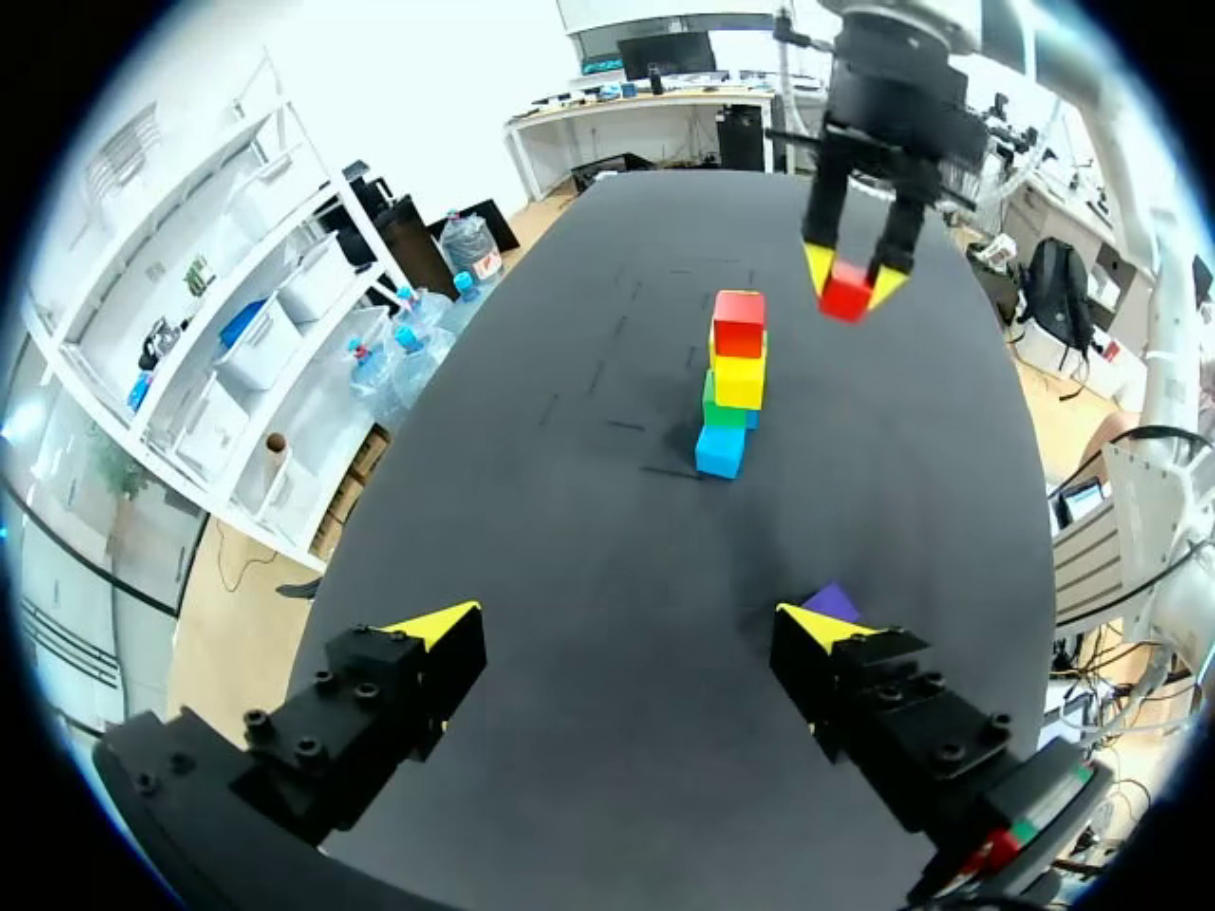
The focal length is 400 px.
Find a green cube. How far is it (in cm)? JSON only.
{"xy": [718, 416], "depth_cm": 27.3}
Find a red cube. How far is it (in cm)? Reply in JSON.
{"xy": [741, 308], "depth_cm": 22.0}
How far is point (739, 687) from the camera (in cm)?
22.0
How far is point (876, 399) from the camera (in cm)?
30.4
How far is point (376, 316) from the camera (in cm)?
132.9
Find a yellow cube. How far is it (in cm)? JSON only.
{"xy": [735, 374], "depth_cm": 23.5}
